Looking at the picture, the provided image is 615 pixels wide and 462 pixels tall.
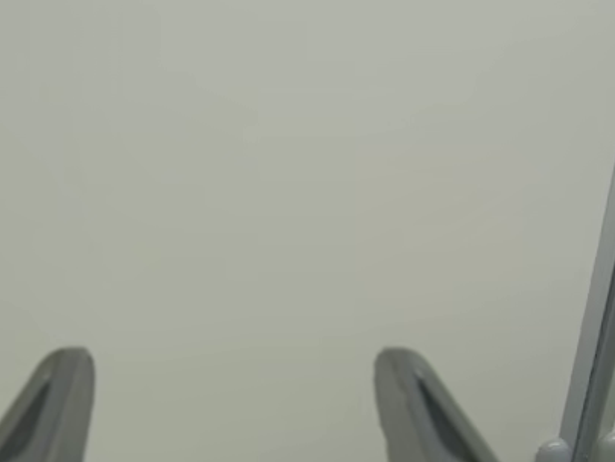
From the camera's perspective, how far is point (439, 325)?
729mm

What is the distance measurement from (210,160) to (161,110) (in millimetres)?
56

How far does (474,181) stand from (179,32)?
300 mm

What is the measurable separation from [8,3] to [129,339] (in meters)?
0.279

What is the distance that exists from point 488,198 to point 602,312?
0.202m

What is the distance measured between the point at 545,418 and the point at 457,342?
0.518 ft

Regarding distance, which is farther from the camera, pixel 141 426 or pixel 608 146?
pixel 608 146

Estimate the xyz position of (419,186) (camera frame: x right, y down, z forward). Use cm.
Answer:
(10.1, -3.9, 68.8)

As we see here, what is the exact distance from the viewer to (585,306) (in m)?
0.785

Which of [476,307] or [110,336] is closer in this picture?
[110,336]

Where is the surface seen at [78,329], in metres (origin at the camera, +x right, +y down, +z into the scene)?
(-0.193, 0.083, 0.608)

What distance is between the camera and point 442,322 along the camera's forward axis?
0.729m

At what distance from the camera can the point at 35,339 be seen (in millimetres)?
596

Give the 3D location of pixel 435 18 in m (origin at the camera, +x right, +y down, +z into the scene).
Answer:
(0.107, -0.177, 0.659)

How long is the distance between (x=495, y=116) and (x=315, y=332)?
0.256m

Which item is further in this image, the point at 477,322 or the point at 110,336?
the point at 477,322

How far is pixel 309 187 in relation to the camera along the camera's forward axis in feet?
2.140

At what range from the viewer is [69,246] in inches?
23.34

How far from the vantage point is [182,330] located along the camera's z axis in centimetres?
64.0

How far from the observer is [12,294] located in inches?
23.02

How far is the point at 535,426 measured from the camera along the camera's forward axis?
2.624 feet
